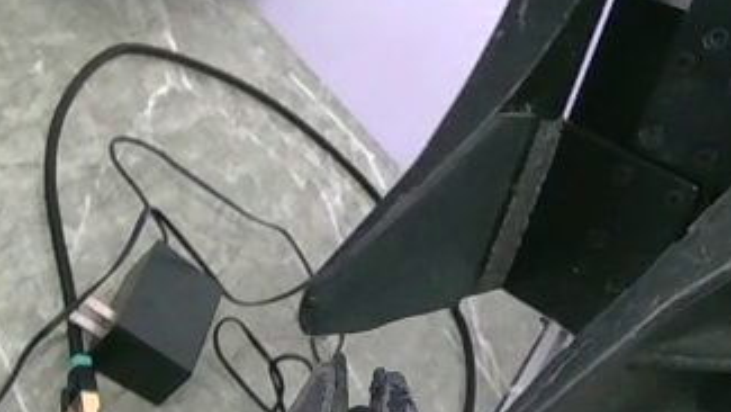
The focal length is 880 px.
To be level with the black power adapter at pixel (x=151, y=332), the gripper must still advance 6.3 in.
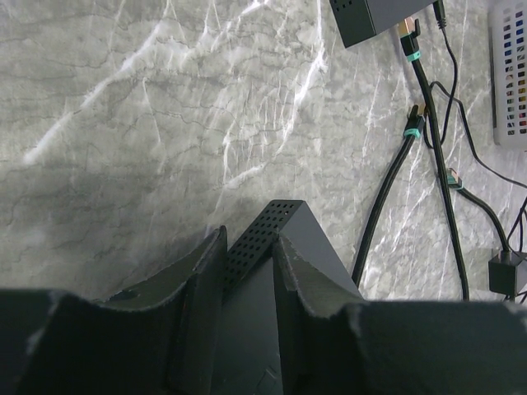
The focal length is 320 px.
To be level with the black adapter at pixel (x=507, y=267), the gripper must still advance 4.8 in.
